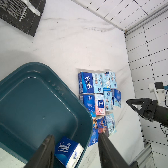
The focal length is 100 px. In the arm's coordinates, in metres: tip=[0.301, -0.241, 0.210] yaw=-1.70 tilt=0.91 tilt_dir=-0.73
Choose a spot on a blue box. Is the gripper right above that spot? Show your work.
Blue box: pixel (27, 101)
Spot straight below the gripper: (30, 120)
Offset right in the picture ≈ -0.013 m
Offset up in the picture ≈ 0.045 m
Picture right, in the arm's axes = (cos(yaw), sin(yaw)) = (cos(-1.70), sin(-1.70)) = (-0.129, -0.992)
Picture up, in the arm's axes = (-sin(yaw), cos(yaw)) = (0.992, -0.129)
Move = offset right × picture right + offset up × picture up = -0.013 × (-0.129, -0.992) + 0.045 × (0.992, -0.129) = (0.046, 0.007) m
Target = tip + move = (0.301, -0.241) + (0.046, 0.007) = (0.347, -0.234) m
Length of the move = √(0.046² + 0.007²) = 0.047 m
Lined up (within 0.02 m)? 0.047 ≥ 0.02, so no
